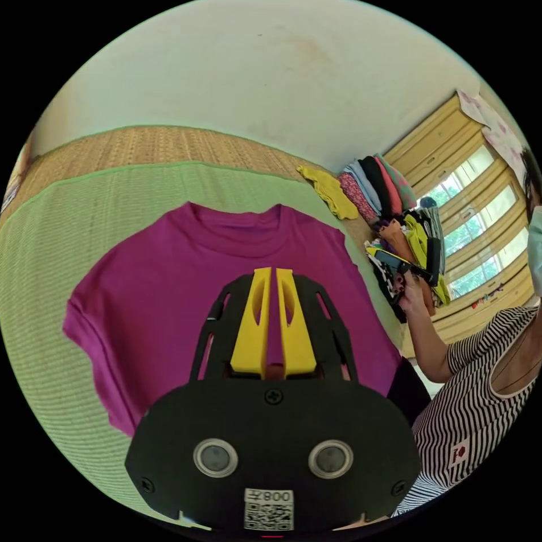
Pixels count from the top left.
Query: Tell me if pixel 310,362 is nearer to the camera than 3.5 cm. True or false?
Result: False.
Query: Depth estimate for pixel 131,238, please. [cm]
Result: About 19.1 cm.
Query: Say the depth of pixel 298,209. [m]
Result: 0.501 m.
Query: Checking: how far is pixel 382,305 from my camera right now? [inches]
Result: I'd say 21.3 in.
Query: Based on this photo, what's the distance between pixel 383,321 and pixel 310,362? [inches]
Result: Best guess: 23.8 in.
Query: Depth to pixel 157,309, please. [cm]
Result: Close to 18.0 cm.
